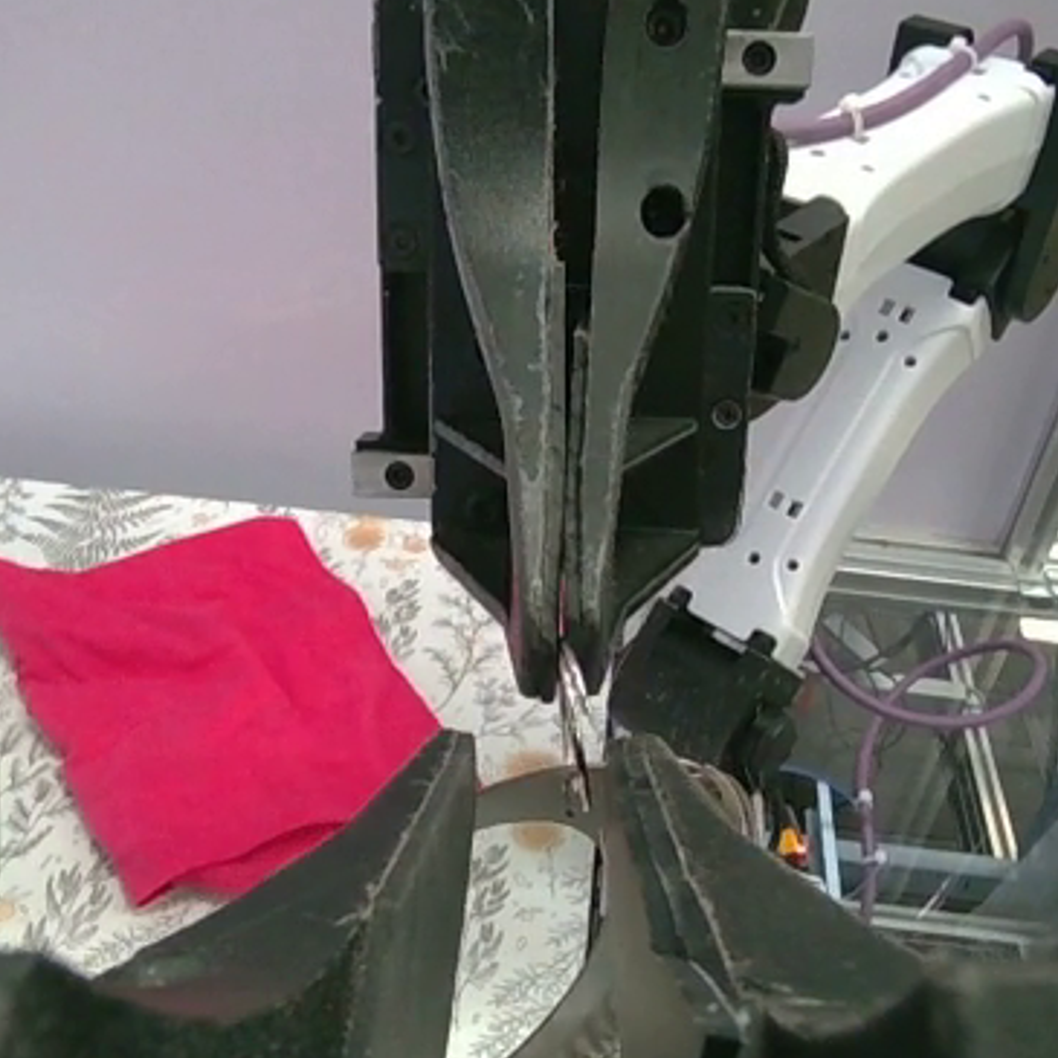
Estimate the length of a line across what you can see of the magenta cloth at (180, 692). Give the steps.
Physical size: about 20.3 cm
Opposite edges: (63, 751), (361, 601)
Size in the image = sqrt((361 - 63)^2 + (751 - 601)^2) = 334 px
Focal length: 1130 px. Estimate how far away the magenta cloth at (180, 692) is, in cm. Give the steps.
Depth = focal length * physical size / size in the image = 1130 * 20.3 / 334 = 68.7 cm
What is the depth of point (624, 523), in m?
0.214
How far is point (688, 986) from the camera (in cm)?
7.0
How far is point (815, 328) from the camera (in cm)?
33.7
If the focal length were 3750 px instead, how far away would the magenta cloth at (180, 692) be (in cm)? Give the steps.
Depth = focal length * physical size / size in the image = 3750 * 20.3 / 334 = 227.9 cm
